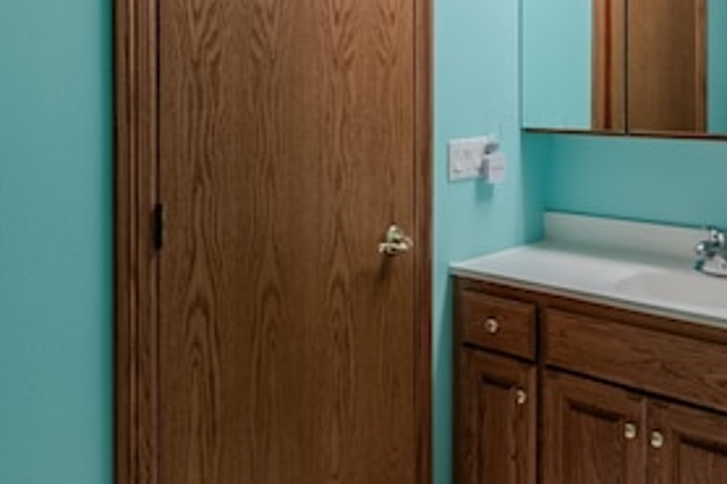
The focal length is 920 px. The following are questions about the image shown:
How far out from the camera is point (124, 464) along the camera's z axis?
187 centimetres

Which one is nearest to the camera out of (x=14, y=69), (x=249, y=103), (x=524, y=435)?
(x=14, y=69)

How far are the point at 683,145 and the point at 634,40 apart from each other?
1.06ft

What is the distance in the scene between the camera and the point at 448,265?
255cm

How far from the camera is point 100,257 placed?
182 cm

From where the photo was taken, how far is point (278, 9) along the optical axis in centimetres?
206

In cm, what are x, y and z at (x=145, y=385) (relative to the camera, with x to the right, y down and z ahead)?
(-43, 29, 189)

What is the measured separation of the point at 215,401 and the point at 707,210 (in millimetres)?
1415

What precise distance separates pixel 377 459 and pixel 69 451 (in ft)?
2.76

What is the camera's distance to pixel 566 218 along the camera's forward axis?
2.82m

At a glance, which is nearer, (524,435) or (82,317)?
(82,317)

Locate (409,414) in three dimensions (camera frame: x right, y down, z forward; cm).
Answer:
(13, 46, 246)

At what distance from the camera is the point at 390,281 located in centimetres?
238

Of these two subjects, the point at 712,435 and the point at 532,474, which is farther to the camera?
the point at 532,474

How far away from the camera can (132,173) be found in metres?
1.83

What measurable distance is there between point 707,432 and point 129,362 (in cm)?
124

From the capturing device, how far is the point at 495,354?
2.45 m

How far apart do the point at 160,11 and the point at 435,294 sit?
1058 millimetres

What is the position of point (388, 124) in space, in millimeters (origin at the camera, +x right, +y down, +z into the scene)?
(69, -296, 2326)

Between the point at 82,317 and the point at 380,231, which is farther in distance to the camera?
the point at 380,231

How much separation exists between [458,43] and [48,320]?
1.32m

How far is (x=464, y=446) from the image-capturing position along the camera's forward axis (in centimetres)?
257

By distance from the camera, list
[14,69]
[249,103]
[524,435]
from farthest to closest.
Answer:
[524,435]
[249,103]
[14,69]
